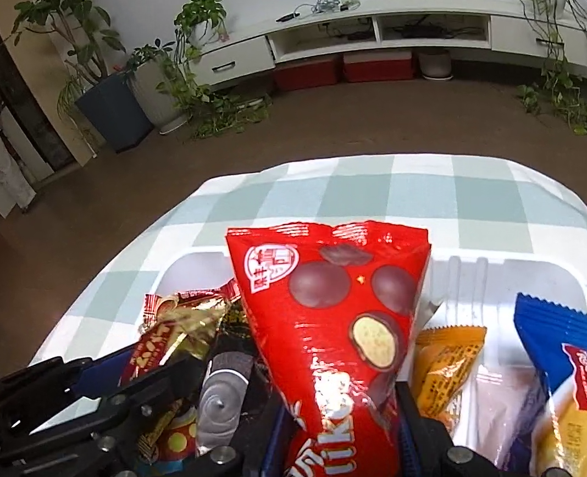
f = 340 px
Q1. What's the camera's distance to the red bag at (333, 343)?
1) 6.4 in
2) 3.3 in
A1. 2

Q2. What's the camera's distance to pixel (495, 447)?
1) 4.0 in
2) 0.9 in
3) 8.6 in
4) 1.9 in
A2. 1

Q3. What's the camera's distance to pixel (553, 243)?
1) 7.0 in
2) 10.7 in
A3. 1

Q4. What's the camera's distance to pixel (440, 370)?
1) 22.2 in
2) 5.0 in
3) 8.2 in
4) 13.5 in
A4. 2

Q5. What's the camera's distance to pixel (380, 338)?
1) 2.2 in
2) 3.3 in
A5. 2

